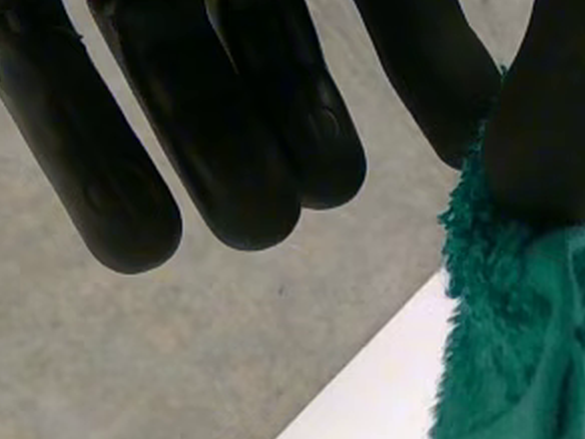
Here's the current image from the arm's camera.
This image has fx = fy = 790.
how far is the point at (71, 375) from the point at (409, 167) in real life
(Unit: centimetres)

36.6

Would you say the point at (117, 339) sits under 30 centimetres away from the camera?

nope

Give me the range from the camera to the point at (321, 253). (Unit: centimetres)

74.4

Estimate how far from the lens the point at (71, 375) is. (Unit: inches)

26.7

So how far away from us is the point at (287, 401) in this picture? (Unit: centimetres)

74.3

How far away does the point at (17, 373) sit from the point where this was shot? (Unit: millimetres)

664

